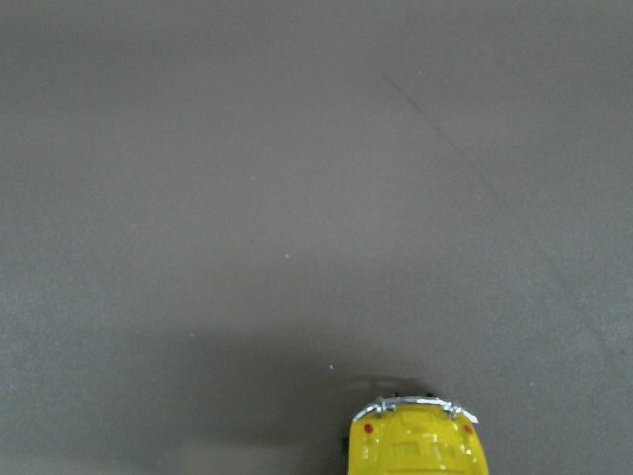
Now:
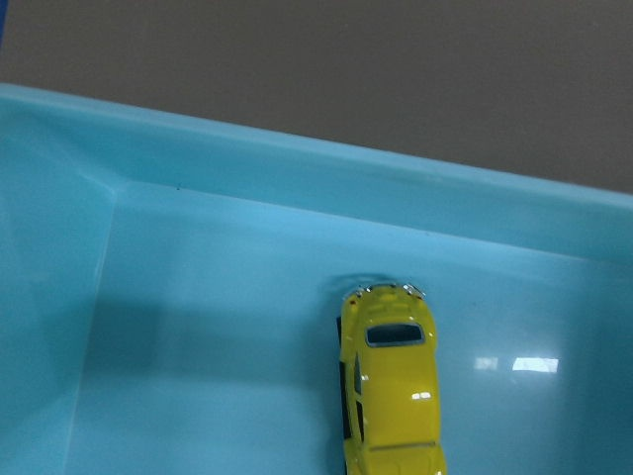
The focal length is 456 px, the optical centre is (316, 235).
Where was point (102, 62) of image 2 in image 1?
out of view
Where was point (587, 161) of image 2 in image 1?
out of view
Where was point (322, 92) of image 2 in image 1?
out of view
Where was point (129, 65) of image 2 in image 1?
out of view
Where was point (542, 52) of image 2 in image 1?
out of view
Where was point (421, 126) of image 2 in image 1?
out of view
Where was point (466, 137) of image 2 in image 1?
out of view
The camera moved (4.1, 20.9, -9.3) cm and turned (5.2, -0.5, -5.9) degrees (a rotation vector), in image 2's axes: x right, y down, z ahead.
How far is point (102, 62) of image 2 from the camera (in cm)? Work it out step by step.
Match in image 1: out of view, so can't triangulate
Estimated depth ≈ 24.9 cm
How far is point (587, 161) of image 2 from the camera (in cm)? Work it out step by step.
Match in image 1: out of view, so can't triangulate
Estimated depth ≈ 25.2 cm
